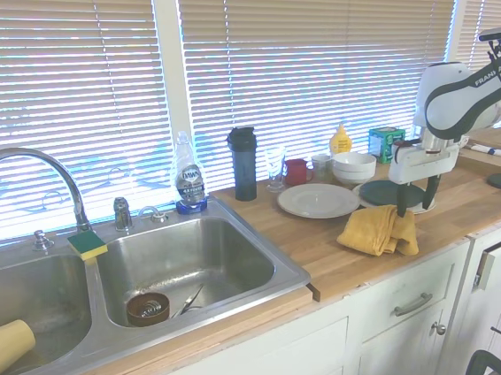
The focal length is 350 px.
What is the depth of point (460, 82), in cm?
61.7
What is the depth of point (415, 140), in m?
0.788
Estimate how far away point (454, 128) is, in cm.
63.7
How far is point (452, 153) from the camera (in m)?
0.846
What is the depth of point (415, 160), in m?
0.794
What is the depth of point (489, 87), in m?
0.583
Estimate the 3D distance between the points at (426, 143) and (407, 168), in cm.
6.6
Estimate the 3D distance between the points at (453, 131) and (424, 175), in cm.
19.8
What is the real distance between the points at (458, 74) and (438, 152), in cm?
16.9
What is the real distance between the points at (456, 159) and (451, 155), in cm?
2.2
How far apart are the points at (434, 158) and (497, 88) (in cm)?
26.2
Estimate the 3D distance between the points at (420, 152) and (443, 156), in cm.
9.0
